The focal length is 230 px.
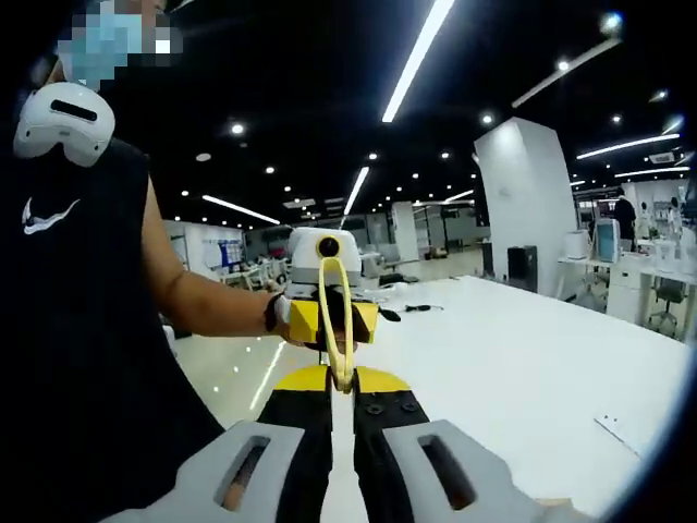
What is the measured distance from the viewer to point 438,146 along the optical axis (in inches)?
134.48

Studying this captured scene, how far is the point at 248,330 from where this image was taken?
338 millimetres

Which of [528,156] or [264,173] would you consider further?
[264,173]

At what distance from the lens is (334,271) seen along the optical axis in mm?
242

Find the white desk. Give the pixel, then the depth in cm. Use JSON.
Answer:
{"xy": [523, 371], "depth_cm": 46.1}

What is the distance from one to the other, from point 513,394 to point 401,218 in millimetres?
5588

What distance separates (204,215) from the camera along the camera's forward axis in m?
5.022

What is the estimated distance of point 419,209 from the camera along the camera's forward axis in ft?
18.148

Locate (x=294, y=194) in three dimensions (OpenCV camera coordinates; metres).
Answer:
(-1.185, -1.713, 5.189)

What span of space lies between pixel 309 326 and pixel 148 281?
13.57 inches

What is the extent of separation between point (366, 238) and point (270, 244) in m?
2.468

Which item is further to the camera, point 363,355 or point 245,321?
point 363,355

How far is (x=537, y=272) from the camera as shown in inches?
78.51

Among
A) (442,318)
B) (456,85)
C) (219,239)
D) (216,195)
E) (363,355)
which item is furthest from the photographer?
(219,239)

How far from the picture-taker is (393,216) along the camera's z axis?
18.452ft

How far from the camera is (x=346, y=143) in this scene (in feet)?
10.781

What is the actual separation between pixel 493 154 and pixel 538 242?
1.370m

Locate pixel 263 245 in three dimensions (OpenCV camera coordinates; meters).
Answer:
(-2.127, -0.549, 5.735)
